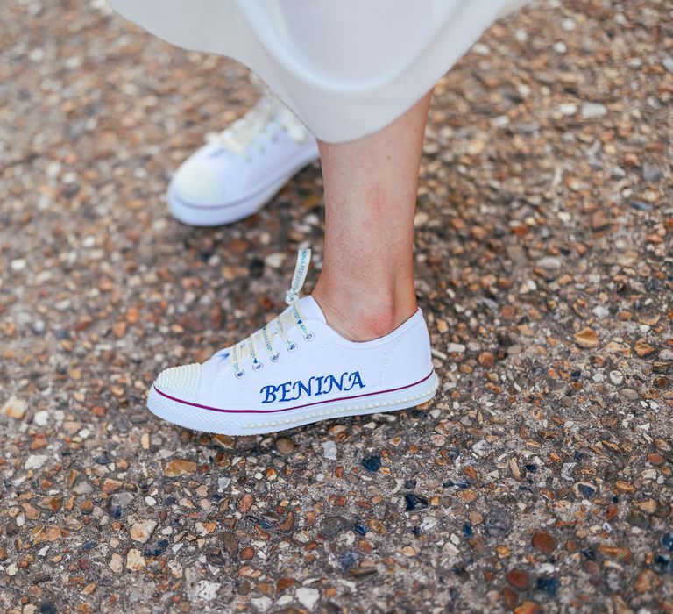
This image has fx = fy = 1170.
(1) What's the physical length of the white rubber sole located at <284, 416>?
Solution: approx. 248 mm
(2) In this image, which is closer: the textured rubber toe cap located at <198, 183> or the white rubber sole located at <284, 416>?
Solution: the white rubber sole
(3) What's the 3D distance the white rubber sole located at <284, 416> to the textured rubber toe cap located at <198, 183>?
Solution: approx. 328 mm
